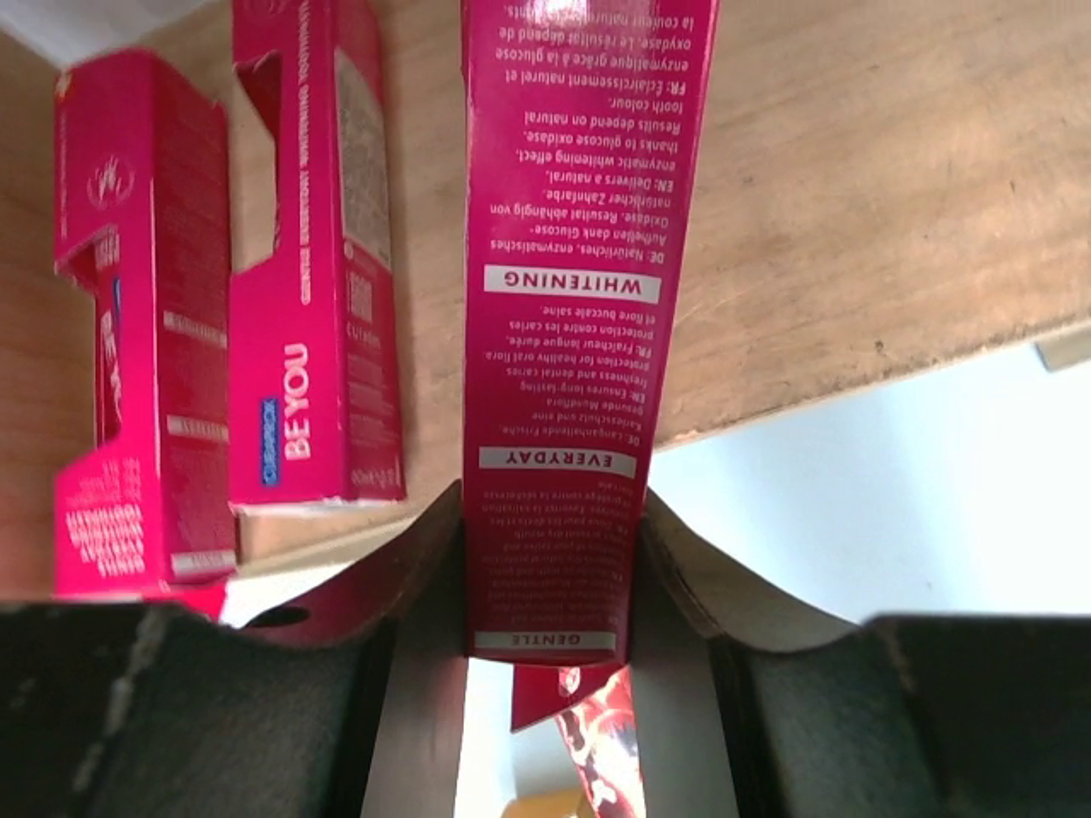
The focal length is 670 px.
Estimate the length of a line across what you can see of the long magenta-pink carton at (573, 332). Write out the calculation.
Physical size ≈ 2.9 cm
Endpoints: (467, 332), (669, 332)
Size in the image = 669 - 467 = 202 px
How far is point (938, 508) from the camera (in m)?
0.31
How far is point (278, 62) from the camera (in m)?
0.18
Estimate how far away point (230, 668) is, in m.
0.04
